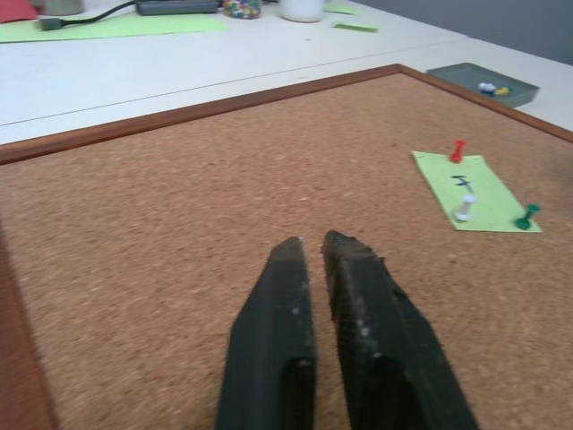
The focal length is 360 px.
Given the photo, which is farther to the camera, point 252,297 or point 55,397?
point 55,397

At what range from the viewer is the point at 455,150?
0.248 meters

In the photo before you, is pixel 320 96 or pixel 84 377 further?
pixel 320 96

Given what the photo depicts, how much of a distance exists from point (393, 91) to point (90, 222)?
10.99 inches

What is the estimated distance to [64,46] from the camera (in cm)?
34.9

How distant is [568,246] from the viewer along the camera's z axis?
17.8 cm

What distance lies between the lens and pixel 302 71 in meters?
0.361

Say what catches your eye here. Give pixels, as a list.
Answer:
- note (475, 190)

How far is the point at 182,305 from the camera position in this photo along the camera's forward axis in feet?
0.442

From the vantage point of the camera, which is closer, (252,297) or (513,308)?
(252,297)

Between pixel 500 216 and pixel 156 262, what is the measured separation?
0.179 meters

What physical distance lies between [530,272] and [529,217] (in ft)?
0.119

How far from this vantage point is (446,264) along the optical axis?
0.526 ft

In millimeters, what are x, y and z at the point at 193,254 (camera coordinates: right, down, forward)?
(-40, 15, 154)

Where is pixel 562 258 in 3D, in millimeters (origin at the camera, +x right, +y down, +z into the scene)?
(136, 19, 171)

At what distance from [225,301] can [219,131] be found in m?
0.138

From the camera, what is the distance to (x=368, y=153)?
232mm

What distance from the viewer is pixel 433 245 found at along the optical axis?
17.0 cm
